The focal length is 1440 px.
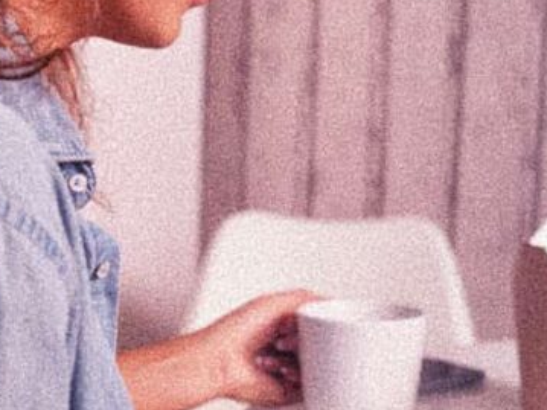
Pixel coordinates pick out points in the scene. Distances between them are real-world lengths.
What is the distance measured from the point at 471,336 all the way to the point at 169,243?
2.19 feet

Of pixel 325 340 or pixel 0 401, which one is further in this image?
pixel 325 340

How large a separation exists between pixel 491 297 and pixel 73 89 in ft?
4.63

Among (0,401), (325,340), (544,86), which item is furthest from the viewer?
(544,86)

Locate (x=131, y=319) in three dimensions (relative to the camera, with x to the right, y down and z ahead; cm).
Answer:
(-25, 20, 250)

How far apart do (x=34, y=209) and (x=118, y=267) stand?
0.22 meters

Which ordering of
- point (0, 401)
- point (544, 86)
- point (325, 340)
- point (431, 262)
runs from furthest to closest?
1. point (544, 86)
2. point (431, 262)
3. point (325, 340)
4. point (0, 401)

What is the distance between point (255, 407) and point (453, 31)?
1300mm

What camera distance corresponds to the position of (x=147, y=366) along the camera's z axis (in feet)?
4.08

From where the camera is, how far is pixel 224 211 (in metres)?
2.62

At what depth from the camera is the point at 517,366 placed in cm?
150

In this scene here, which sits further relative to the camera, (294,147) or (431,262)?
(294,147)

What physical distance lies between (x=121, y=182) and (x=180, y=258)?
0.22m

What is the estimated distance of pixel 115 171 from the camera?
7.91 ft

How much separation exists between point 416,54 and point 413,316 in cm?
128

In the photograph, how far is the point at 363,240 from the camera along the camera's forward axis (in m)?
2.03

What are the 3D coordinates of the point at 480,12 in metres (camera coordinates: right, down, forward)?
(0.34, -0.32, 2.44)

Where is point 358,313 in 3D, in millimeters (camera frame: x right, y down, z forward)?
(76, 97, 1294)

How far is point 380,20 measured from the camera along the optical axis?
249 cm

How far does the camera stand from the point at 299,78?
2538mm

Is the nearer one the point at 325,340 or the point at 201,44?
the point at 325,340

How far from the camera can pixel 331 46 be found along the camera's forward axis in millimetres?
2516

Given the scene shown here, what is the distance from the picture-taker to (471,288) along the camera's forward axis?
8.27ft
